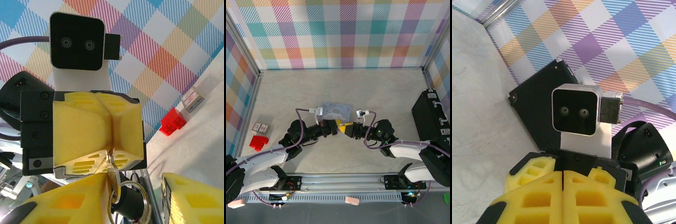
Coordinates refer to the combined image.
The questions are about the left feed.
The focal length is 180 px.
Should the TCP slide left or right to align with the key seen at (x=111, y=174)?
left
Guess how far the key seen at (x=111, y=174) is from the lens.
86 mm
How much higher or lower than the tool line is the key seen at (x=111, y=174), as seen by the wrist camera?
up 8 mm
